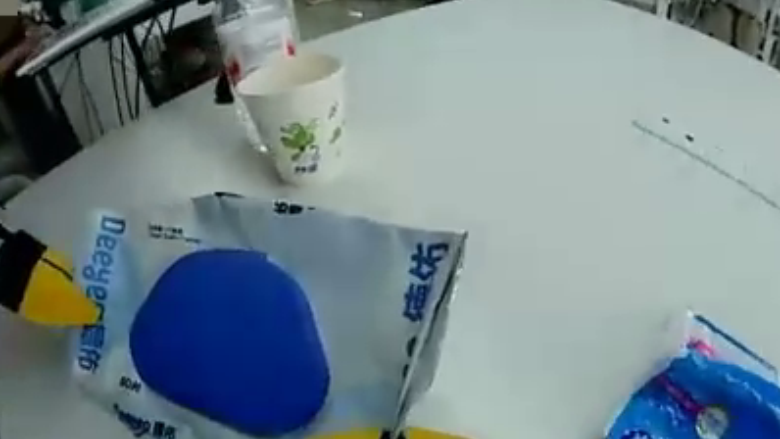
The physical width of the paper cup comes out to 65 millimeters.
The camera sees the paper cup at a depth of 247 millimeters.
